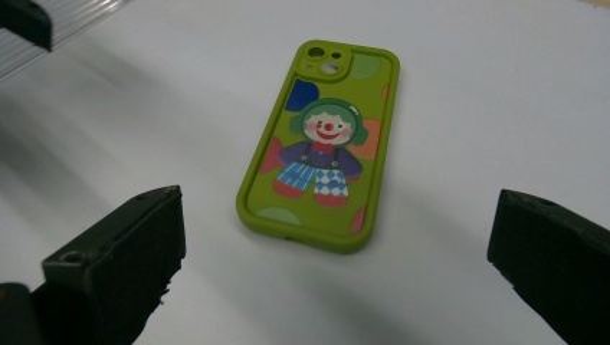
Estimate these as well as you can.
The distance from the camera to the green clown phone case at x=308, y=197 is 6.7 inches.
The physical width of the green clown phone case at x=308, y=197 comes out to 2.9 inches.
